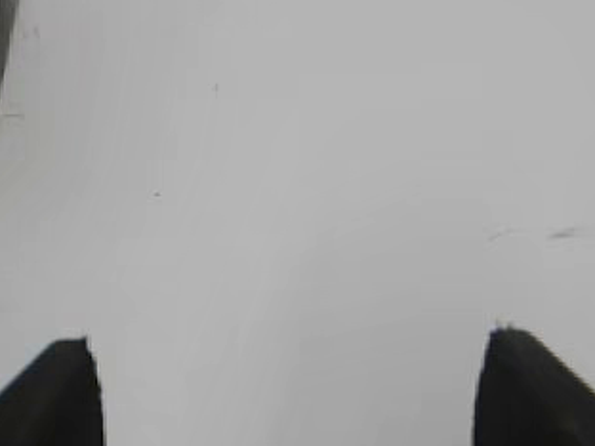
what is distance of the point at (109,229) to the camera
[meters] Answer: Around 0.396 meters.
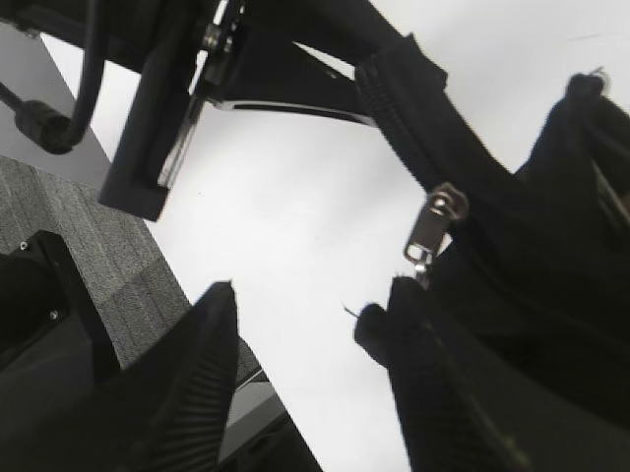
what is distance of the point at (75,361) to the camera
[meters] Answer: Around 0.384 meters.
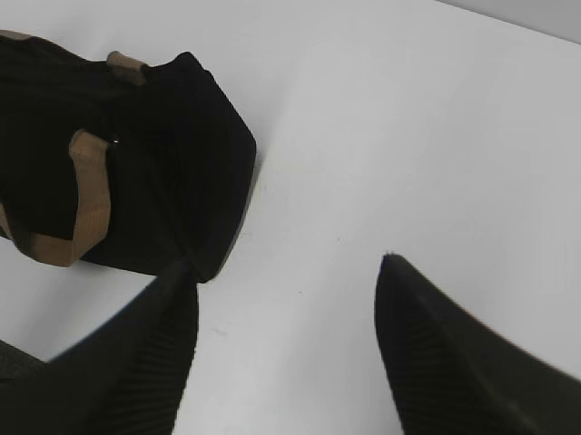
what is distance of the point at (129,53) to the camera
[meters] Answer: Around 0.557 meters.
